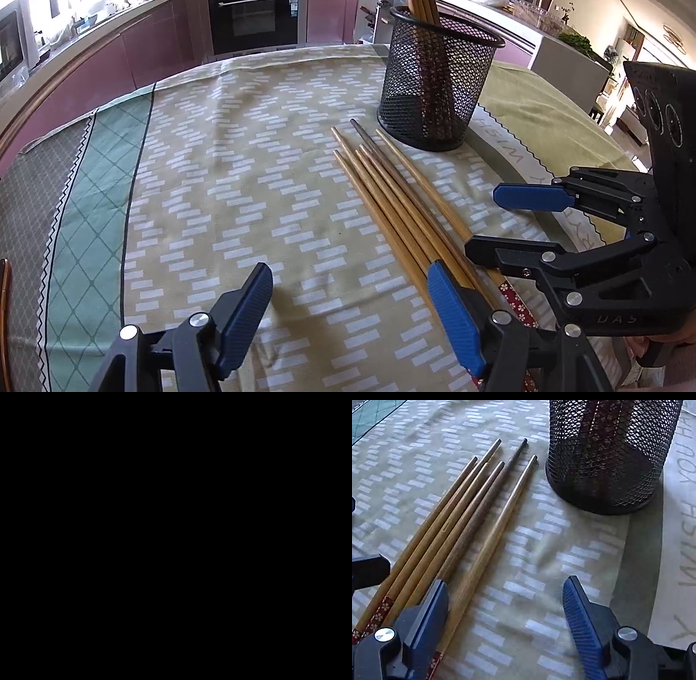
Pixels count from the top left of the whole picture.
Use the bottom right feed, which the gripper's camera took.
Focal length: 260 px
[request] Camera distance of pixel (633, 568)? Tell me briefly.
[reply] Around 13.2 centimeters.
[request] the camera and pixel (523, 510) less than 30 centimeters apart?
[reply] Yes
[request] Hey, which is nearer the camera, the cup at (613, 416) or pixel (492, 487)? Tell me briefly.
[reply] The cup at (613, 416) is in front.
